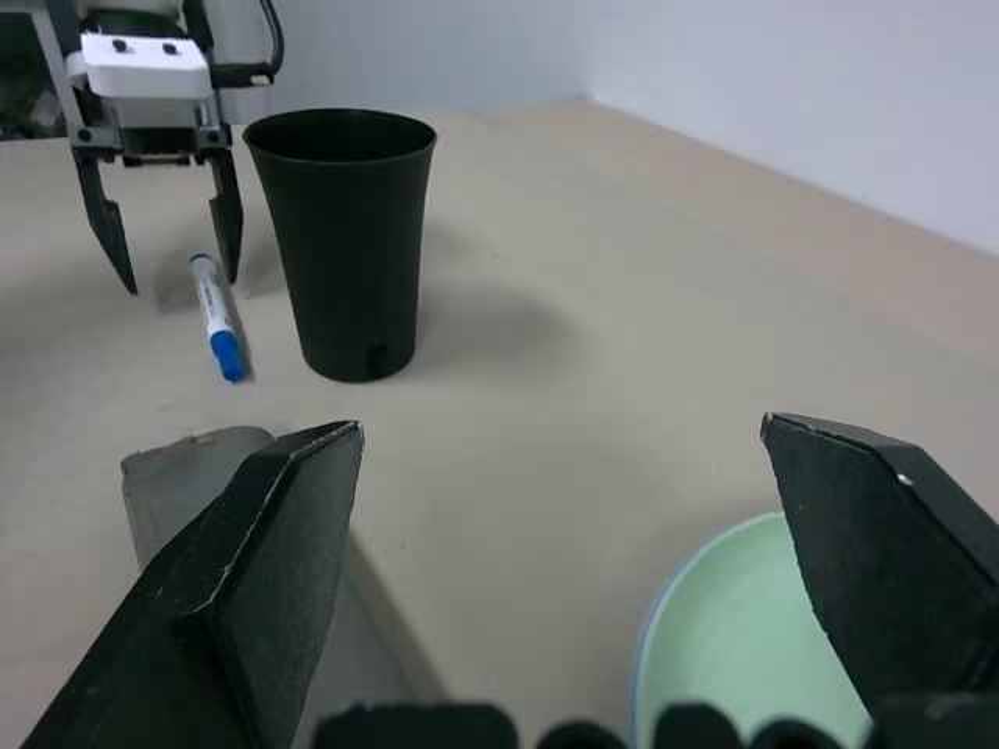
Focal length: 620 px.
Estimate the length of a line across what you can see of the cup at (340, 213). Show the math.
True size ≈ 12.8 cm
Endpoints: (340, 110), (340, 381)
Size in the image = 381 − 110 = 271 px
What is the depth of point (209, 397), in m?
0.283
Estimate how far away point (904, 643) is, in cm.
6.9
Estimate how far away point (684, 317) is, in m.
0.383
